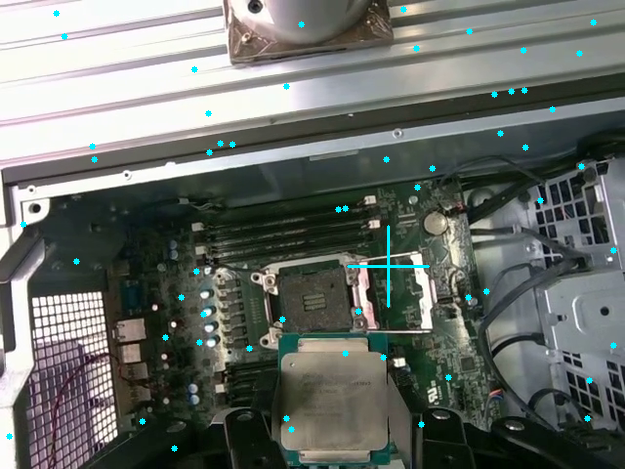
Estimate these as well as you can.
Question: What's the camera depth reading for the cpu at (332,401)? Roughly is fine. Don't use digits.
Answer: fifteen centimetres

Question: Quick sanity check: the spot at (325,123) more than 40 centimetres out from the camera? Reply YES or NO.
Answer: NO

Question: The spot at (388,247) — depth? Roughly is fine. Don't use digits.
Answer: thirty-four centimetres

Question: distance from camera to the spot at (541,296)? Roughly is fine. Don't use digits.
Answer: twenty-six centimetres

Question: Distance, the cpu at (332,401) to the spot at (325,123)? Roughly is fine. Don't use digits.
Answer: thirteen centimetres

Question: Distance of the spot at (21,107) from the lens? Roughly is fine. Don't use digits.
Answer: thirty-seven centimetres

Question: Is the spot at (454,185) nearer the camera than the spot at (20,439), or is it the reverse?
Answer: the spot at (20,439)

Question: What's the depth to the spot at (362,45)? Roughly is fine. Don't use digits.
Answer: thirty-seven centimetres

